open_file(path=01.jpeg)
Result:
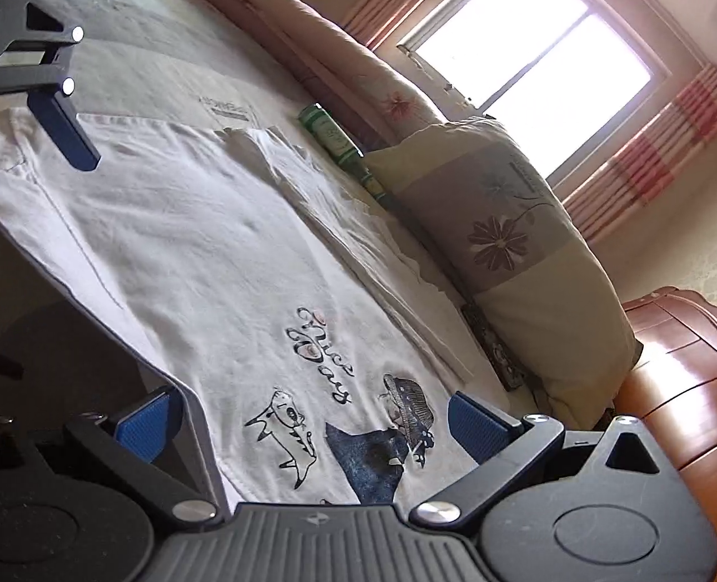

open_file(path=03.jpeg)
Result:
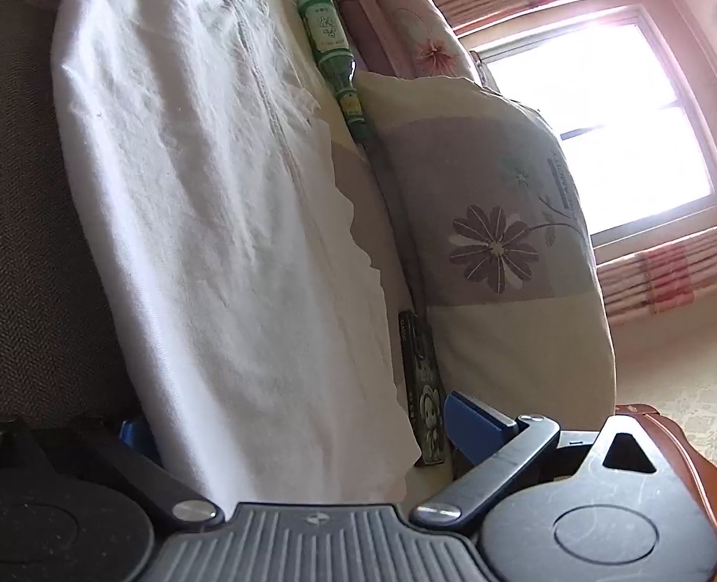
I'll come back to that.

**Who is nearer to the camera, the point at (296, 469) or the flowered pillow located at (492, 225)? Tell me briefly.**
The point at (296, 469) is closer.

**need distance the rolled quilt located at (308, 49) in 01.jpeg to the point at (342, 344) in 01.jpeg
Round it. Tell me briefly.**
Approximately 99 cm.

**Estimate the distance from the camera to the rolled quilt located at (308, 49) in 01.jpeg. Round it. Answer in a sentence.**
The camera is 100 cm from the rolled quilt located at (308, 49) in 01.jpeg.

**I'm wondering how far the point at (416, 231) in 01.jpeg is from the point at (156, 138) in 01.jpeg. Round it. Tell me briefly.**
~52 cm

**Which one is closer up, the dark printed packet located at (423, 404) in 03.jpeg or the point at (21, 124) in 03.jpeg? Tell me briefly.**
It's the point at (21, 124) in 03.jpeg.

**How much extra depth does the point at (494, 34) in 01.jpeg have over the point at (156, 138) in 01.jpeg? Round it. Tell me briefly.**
About 208 cm.

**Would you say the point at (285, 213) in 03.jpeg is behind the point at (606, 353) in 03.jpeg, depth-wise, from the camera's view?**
no

